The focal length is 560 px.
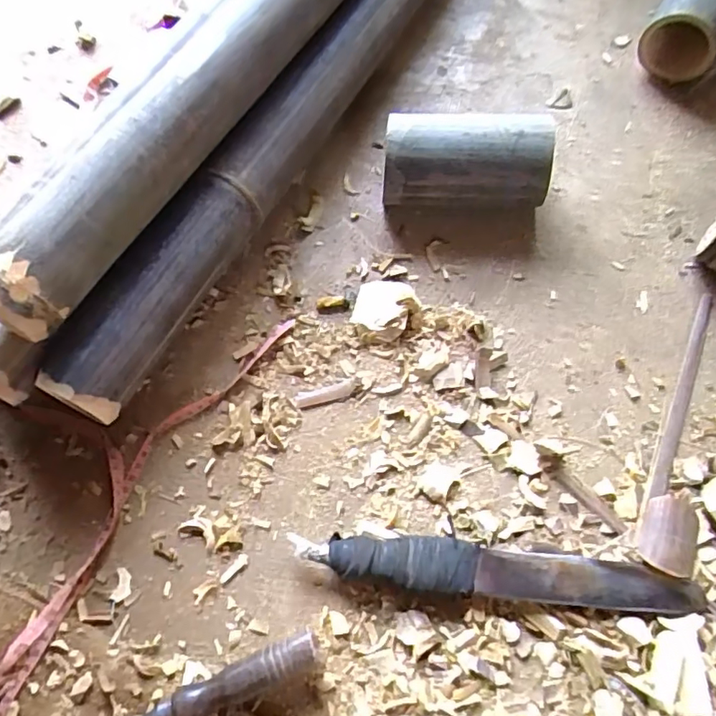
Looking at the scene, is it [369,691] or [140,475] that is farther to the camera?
[140,475]

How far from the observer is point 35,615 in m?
0.395

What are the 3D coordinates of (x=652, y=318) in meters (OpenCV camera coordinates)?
(0.252, -0.033, 0.480)

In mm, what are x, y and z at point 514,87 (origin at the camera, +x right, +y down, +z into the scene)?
(164, -283, 588)

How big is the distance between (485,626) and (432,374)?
0.190 metres

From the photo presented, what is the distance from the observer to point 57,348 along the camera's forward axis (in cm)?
39.4

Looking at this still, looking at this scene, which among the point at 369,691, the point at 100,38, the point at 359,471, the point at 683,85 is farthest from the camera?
the point at 100,38

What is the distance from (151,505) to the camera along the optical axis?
1.419 ft

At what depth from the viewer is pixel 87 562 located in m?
0.415

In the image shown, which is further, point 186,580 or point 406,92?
point 406,92

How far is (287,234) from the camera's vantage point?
51.9 centimetres

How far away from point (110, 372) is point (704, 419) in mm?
451

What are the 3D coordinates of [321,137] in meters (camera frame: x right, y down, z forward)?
(-0.035, -0.209, 0.532)

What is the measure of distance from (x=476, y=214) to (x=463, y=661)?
363 mm

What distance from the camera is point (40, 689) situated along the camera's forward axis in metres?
0.378

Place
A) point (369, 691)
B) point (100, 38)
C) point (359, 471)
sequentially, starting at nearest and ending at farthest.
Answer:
point (369, 691) < point (359, 471) < point (100, 38)

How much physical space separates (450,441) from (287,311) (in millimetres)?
178

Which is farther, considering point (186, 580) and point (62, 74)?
point (62, 74)

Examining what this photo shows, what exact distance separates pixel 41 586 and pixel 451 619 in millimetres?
299

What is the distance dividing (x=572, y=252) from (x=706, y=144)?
0.608 ft

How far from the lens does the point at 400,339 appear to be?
1.560ft

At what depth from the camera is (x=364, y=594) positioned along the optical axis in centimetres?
40.6

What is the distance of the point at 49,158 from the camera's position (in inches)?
22.08
